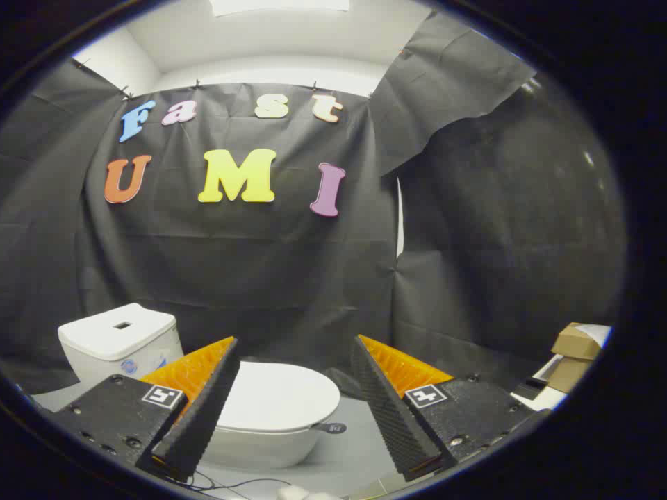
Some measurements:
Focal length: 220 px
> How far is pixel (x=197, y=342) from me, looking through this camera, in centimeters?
Estimated at 99.5 cm.
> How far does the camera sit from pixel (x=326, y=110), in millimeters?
Roughly 1070 mm from the viewpoint.
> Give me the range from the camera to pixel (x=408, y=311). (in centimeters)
Estimated at 101.6 cm.
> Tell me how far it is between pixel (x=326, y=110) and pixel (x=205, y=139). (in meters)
Just about 0.727 m.
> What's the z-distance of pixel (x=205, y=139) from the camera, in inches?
Somewhere near 37.0 in.
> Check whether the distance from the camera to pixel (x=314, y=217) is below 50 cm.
No
